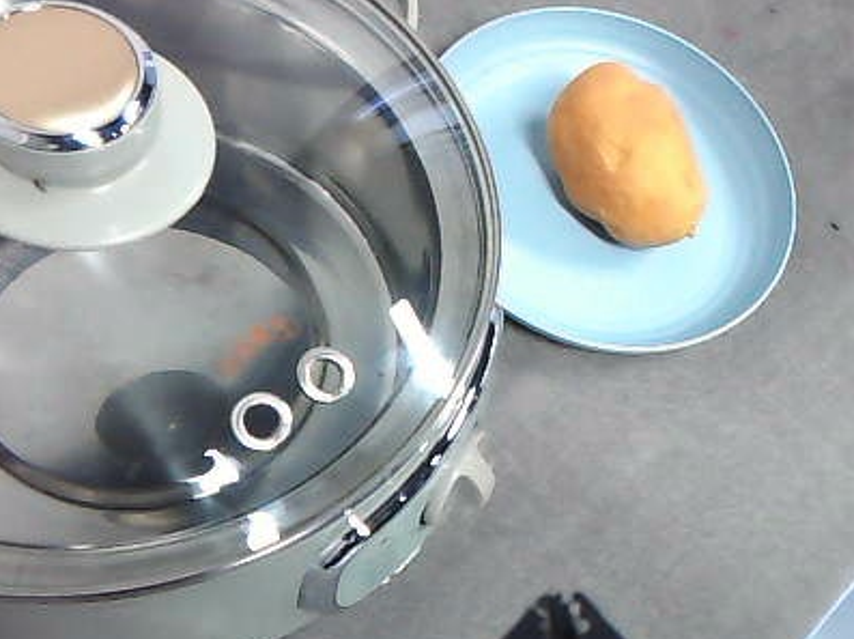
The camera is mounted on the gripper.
Prompt: Is the potato @ column 624, row 160 less than 3 cm wide from edge to edge? True or false?
Response: False

Prompt: Locate the lid @ column 198, row 343 first; is the potato @ column 624, row 160 on its left or right side in the image?
Response: right

Prompt: in the image, relative to the lid @ column 198, row 343, is the plate @ column 596, row 293 left or right?
Response: right

Prompt: Image-space vertical direction needed to move the potato @ column 624, row 160 onto the plate @ column 596, row 293: up or down?
Response: down

Prompt: Taking the lid @ column 198, row 343 as the starting point, is the potato @ column 624, row 160 up or down in the frame?
Response: up

